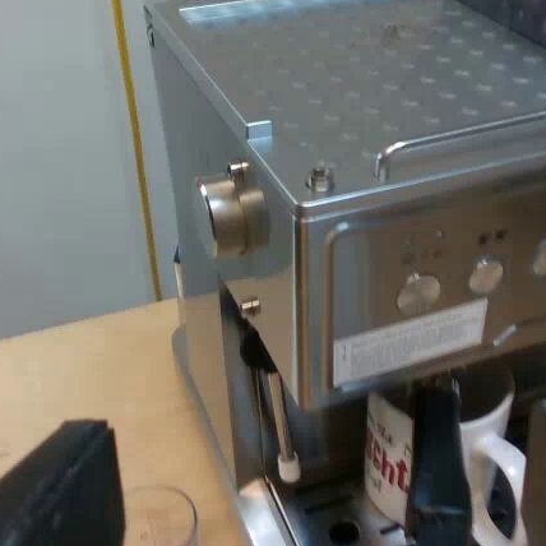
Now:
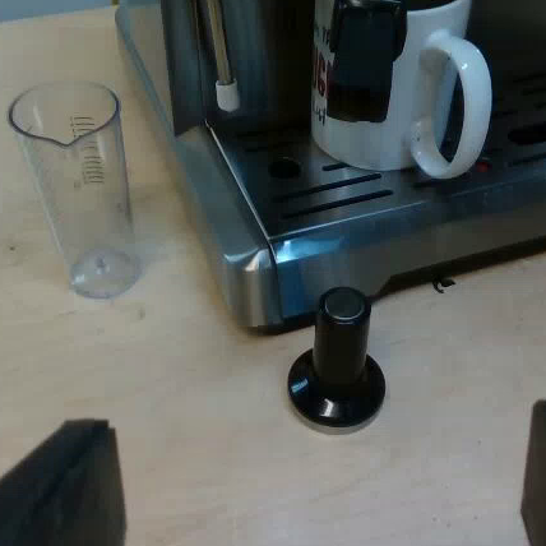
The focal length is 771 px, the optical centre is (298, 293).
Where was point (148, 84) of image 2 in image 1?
[207, 423]
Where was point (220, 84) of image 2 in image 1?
[282, 459]
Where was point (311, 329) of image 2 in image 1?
out of view
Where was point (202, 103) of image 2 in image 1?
[262, 459]
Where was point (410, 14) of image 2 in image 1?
[462, 426]
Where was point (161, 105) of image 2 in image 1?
[221, 452]
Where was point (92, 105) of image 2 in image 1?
[169, 506]
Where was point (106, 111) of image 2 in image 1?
[183, 513]
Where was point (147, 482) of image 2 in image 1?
out of view
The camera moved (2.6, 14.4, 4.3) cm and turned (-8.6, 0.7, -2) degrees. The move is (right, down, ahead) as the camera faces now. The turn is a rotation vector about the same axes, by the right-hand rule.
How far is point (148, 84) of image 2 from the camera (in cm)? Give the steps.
Match in image 1: (207, 423)
Lens distortion: small
With the camera's turn undone = (207, 423) rotated by (8.6, -0.7, 2) degrees = (196, 303)
Disparity in y = 303 - 84 = 219 px
Pixels from centre = 303 - 293 = 10 px
Depth = (focal length * move down - pixels from centre * move ahead) / disparity = (771 * 14.4 - 10 * 4.3) / 219 = (11102.4 - 43) / 219 = 11059.4 / 219 = 50.5 cm
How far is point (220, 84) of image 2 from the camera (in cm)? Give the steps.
Match in image 1: (282, 459)
Lens distortion: small
With the camera's turn undone = (282, 459) rotated by (8.6, -0.7, 2) degrees = (269, 340)
Disparity in y = 340 - 84 = 256 px
Pixels from centre = 340 - 293 = 47 px
Depth = (focal length * move down - pixels from centre * move ahead) / disparity = (771 * 14.4 - 47 * 4.3) / 256 = (11102.4 - 202.1) / 256 = 10900.3 / 256 = 42.6 cm
